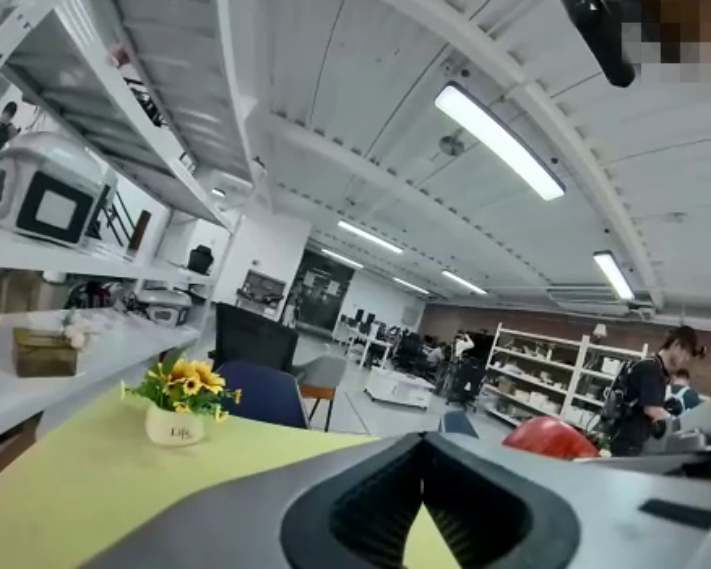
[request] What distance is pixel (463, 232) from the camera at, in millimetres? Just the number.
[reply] 3195
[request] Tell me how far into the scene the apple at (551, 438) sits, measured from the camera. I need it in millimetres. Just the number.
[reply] 100
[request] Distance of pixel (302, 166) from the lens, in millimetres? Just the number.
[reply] 3625
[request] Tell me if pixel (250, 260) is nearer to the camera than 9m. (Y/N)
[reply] Y
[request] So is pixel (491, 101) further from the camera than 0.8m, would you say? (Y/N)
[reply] Y
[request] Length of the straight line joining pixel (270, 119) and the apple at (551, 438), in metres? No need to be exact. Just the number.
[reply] 3.43
